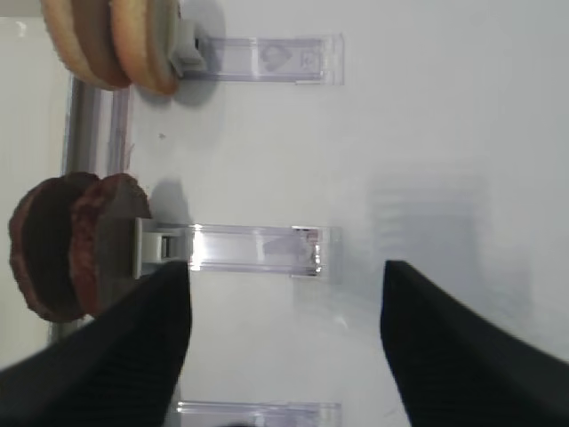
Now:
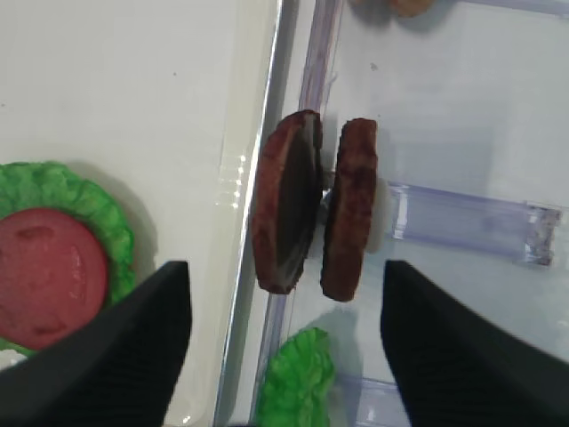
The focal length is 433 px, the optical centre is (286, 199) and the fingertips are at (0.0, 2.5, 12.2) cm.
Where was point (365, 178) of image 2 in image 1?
[84, 213]
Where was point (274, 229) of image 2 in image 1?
[22, 262]
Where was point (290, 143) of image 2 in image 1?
[35, 196]
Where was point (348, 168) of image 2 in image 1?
[77, 208]
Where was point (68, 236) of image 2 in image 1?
out of view
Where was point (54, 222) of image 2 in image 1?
out of view
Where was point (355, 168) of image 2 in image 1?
[79, 207]
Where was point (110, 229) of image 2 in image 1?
out of view
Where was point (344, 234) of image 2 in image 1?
[75, 258]
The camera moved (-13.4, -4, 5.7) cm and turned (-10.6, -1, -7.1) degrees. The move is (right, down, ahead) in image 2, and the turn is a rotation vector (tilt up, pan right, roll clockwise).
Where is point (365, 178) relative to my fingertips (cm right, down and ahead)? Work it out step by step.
In image 1: (84, 213)
Lens distortion: small
Corrected for the turn = (84, 213) rotated by (10.6, 1, 7.1) degrees = (95, 108)
Shift in x = 95 - 365 = -270 px
Pixels from centre = 95 - 286 = -191 px
Depth = (focal length · move right - pixels from centre · move ahead) / shift = (433 · (-13.4) - (-191) · 5.7) / (-270) = (-5802.2 - (-1088.7)) / (-270) = -4713.5 / (-270) = 17.5 cm
Right of the camera = (x - centre x) · depth / focal length = (365 - 286) · 17.5 / 433 = 3.2 cm
Down from the camera = (y - centre y) · depth / focal length = (178 - 199) · 17.5 / 433 = -0.8 cm
Offset = (right, down, depth) - fingertips = (3.2, -0.8, 17.5) - (0.0, 2.5, 12.2) = (3.2, -3.3, 5.3) cm
Is that point where the fingertips would close? no
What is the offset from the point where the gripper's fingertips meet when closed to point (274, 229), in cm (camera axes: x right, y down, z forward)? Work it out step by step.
In image 1: (22, 262)
Lens distortion: small
Corrected for the turn = (22, 262) rotated by (10.6, 1, 7.1) degrees = (32, 149)
Shift in x = 32 - 274 = -242 px
Pixels from centre = 32 - 286 = -254 px
Depth = (focal length · move right - pixels from centre · move ahead) / shift = (433 · (-13.4) - (-254) · 5.7) / (-242) = (-5802.2 - (-1447.8)) / (-242) = -4354.4 / (-242) = 18.0 cm
Right of the camera = (x - centre x) · depth / focal length = (274 - 286) · 18.0 / 433 = -0.5 cm
Down from the camera = (y - centre y) · depth / focal length = (229 - 199) · 18.0 / 433 = 1.2 cm
Offset = (right, down, depth) - fingertips = (-0.5, 1.2, 18.0) - (0.0, 2.5, 12.2) = (-0.5, -1.3, 5.8) cm
Is that point where the fingertips would close? no
